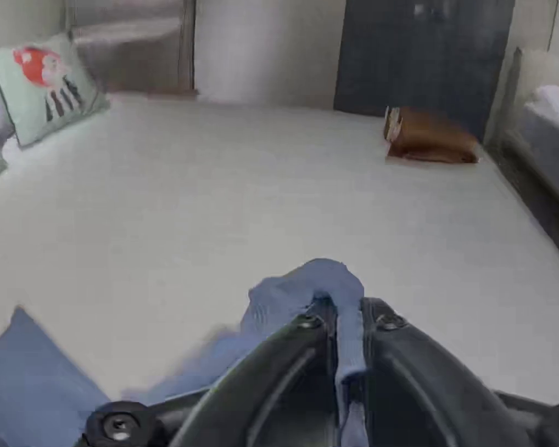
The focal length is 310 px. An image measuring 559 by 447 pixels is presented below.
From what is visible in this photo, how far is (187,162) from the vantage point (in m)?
0.763

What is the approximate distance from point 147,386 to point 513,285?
21.95 inches

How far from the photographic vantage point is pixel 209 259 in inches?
19.74

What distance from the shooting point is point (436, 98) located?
2352 millimetres

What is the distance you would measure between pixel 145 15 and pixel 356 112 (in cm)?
196.3

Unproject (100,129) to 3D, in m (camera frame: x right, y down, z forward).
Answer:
(-0.621, -0.278, 0.937)

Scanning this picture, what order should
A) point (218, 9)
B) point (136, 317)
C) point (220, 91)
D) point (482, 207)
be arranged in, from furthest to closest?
1. point (220, 91)
2. point (218, 9)
3. point (482, 207)
4. point (136, 317)

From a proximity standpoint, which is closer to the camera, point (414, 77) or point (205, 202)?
point (205, 202)

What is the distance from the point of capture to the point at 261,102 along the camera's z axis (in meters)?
2.744

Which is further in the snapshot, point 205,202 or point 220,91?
point 220,91

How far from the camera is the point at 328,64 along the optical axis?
2414 mm

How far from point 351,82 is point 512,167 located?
157.6cm

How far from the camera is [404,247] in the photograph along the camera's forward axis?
0.519 m

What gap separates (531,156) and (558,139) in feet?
1.054

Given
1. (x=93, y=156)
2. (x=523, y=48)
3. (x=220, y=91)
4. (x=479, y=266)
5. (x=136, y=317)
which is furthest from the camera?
(x=220, y=91)

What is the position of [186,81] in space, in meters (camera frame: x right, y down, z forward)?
(-0.907, -1.240, 2.632)

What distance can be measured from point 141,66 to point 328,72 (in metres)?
1.549

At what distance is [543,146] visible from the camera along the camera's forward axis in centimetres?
156.2

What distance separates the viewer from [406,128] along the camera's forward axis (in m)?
0.800

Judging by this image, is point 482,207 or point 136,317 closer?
point 136,317

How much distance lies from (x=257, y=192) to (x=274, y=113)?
1.796 ft

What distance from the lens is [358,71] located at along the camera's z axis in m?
2.400

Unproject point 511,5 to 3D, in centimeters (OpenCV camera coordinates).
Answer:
(187.4, -180.6, 163.6)
